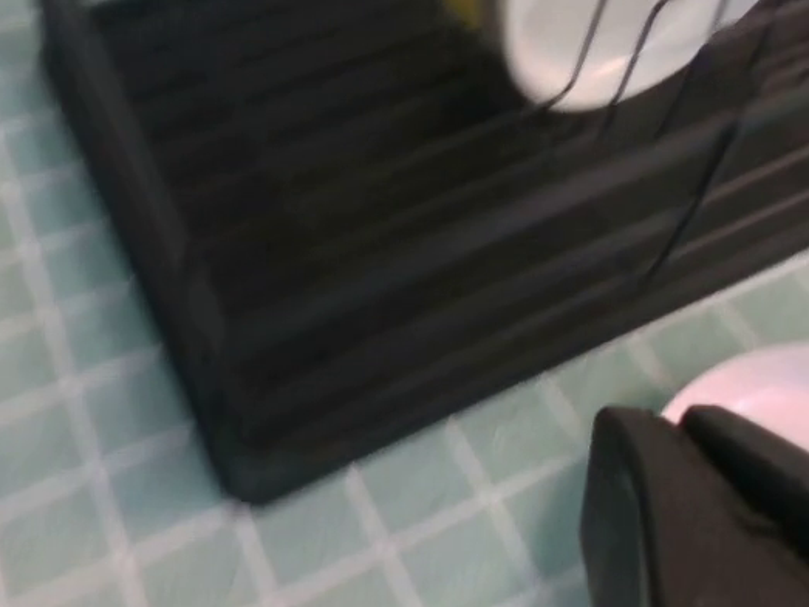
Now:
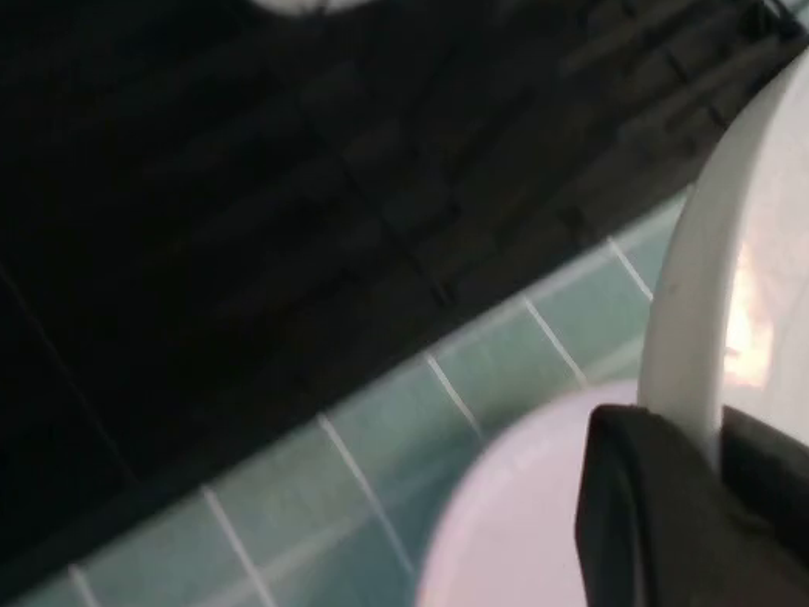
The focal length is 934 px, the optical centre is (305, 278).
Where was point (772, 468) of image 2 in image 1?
on the gripper
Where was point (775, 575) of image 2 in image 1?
on the gripper
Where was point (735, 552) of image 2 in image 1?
on the gripper
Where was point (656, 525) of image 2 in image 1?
on the gripper
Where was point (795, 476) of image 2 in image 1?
on the gripper
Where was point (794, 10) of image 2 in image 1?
out of view
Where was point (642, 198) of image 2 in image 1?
out of view
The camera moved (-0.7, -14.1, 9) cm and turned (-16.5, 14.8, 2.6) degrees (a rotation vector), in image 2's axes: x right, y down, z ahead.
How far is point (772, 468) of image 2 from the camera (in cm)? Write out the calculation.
Same point in image 1: it moves with the camera, so can't triangulate
Depth by eye ≈ 9.5 cm
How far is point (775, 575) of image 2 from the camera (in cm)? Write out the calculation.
Same point in image 1: it moves with the camera, so can't triangulate
Depth by eye ≈ 7.6 cm
